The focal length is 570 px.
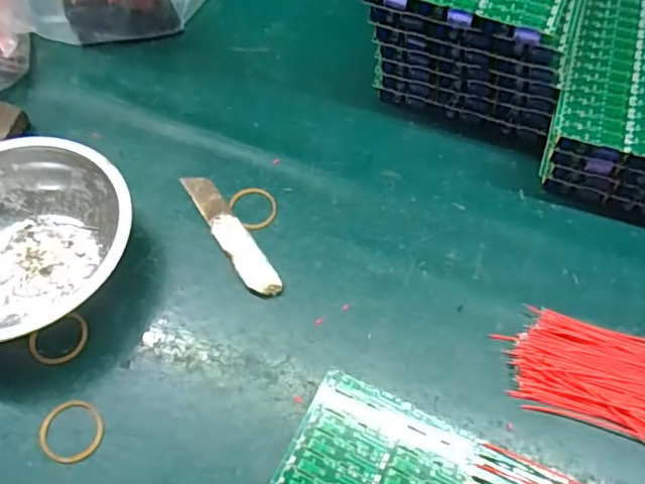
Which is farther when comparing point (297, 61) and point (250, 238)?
point (297, 61)

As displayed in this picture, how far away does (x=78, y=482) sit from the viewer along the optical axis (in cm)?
28.2

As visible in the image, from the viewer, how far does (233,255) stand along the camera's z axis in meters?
0.34

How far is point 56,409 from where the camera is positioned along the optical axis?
0.30 metres

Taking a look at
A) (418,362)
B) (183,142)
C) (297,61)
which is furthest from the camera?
(297,61)

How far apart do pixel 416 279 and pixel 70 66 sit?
1.015ft

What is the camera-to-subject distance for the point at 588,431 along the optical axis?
0.978 ft

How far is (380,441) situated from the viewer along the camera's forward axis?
0.28m

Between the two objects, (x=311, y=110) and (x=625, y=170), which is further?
(x=311, y=110)

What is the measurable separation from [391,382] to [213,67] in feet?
0.88

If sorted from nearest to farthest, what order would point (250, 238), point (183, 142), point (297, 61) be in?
point (250, 238) → point (183, 142) → point (297, 61)

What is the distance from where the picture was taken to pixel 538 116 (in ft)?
1.25

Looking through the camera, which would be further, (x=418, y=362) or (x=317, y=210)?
(x=317, y=210)

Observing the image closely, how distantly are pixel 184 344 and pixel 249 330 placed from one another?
0.120 feet

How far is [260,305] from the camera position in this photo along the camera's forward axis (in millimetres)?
333

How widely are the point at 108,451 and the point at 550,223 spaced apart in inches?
11.44

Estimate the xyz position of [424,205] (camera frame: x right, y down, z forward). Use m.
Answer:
(0.066, -0.024, 0.370)

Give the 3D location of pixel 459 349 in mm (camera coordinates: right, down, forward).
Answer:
(77, 60, 321)

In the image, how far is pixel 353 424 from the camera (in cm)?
28.6

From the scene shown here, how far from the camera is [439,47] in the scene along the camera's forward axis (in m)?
0.36

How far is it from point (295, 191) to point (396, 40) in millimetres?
117

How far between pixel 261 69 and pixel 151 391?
24.9 centimetres

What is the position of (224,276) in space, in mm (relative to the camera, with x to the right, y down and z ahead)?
(-59, 21, 343)
